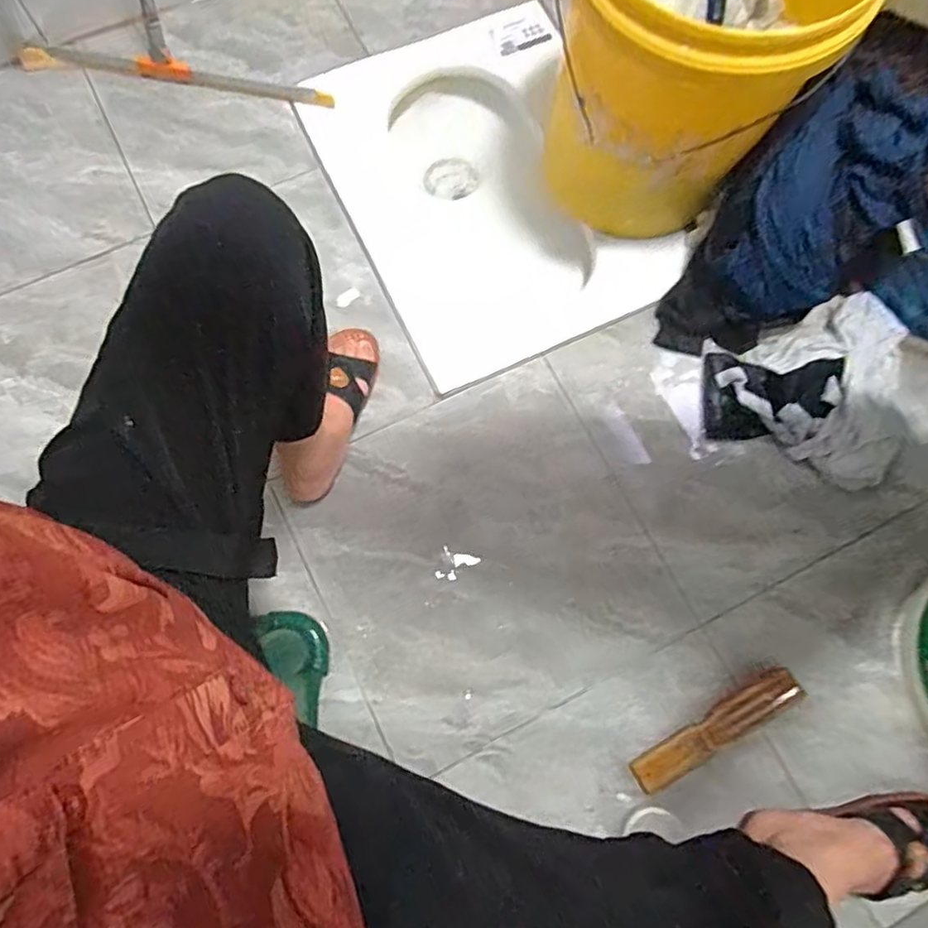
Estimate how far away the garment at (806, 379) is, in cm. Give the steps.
Edges: (701, 388), (901, 388)
Actual size ≈ 25.7 cm
Size in pixels = 901 − 701 = 200 px
Focal length ≈ 630 px
Depth = focal length × actual size ÷ size in pixels = 630 × 25.7 ÷ 200 = 81.0 cm
